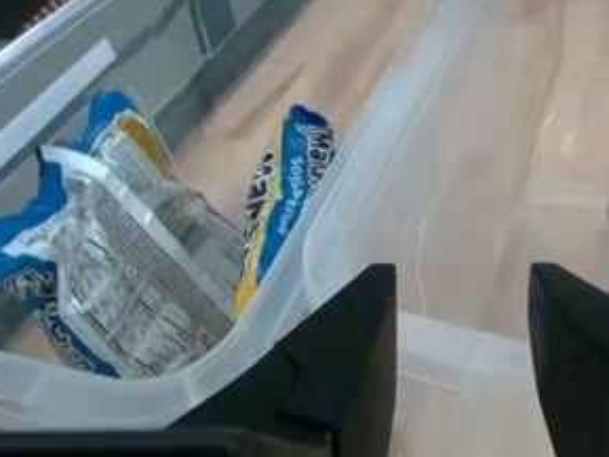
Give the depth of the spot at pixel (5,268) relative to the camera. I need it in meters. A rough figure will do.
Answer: 0.29 m
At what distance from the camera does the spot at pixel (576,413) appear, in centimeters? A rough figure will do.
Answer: 8 cm
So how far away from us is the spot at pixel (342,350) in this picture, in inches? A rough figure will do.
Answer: 3 in
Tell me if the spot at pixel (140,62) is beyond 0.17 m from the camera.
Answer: Yes
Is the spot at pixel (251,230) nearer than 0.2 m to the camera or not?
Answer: No
